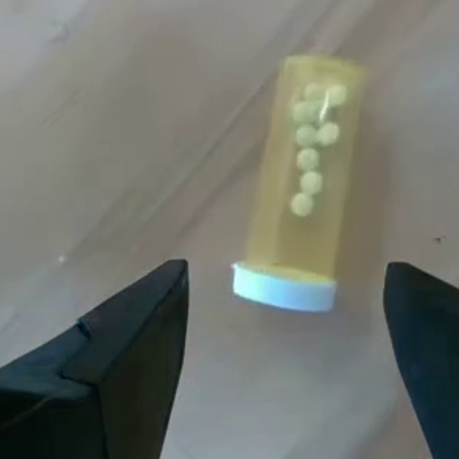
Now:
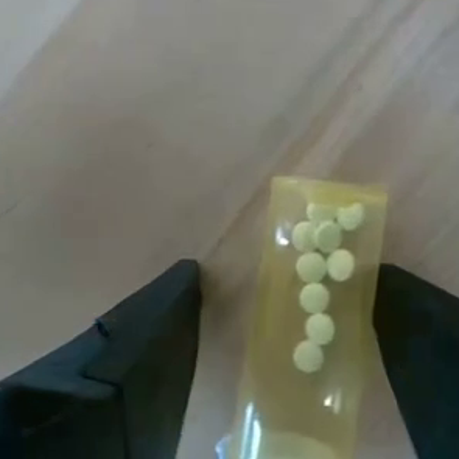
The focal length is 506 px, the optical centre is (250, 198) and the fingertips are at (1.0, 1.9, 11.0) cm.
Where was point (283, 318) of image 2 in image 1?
[285, 175]
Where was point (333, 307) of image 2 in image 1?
[322, 165]
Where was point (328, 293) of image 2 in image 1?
[318, 156]
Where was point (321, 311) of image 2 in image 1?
[312, 169]
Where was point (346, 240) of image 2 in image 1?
[333, 115]
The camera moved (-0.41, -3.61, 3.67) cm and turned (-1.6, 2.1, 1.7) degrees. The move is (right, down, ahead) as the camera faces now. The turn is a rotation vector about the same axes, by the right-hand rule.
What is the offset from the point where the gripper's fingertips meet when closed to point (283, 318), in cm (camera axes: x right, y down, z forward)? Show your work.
Same point in image 1: (285, 175)
Lens distortion: small
Corrected for the turn = (285, 175) rotated by (1.6, -2.1, -1.7) degrees = (266, 160)
Parallax in y = 160 - 318 = -158 px
Pixels from centre = 160 - 198 = -38 px
Depth = (focal length × move down - pixels from centre × move ahead) / parallax = (506 × (-3.61) - (-38) × 3.67) / (-158) = (-1826.66 - (-139.46)) / (-158) = -1687.2 / (-158) = 10.7 cm
Right of the camera = (x - centre x) × depth / focal length = (283 - 250) × 10.7 / 506 = 0.7 cm
Down from the camera = (y - centre y) × depth / focal length = (318 - 198) × 10.7 / 506 = 2.5 cm
Offset = (right, down, depth) - fingertips = (0.7, 2.5, 10.7) - (1.0, 1.9, 11.0) = (-0.3, 0.6, -0.3) cm
Would closing now pinch that exact spot? yes
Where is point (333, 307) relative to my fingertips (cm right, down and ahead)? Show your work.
Same point in image 1: (322, 165)
Lens distortion: small
Corrected for the turn = (322, 165) rotated by (1.6, -2.1, -1.7) degrees = (302, 149)
Parallax in y = 149 - 307 = -158 px
Pixels from centre = 149 - 198 = -49 px
Depth = (focal length × move down - pixels from centre × move ahead) / parallax = (506 × (-3.61) - (-49) × 3.67) / (-158) = (-1826.66 - (-179.83)) / (-158) = -1646.83 / (-158) = 10.4 cm
Right of the camera = (x - centre x) × depth / focal length = (333 - 250) × 10.4 / 506 = 1.7 cm
Down from the camera = (y - centre y) × depth / focal length = (307 - 198) × 10.4 / 506 = 2.2 cm
Offset = (right, down, depth) - fingertips = (1.7, 2.2, 10.4) - (1.0, 1.9, 11.0) = (0.7, 0.3, -0.6) cm
Would closing now pinch that exact spot? yes
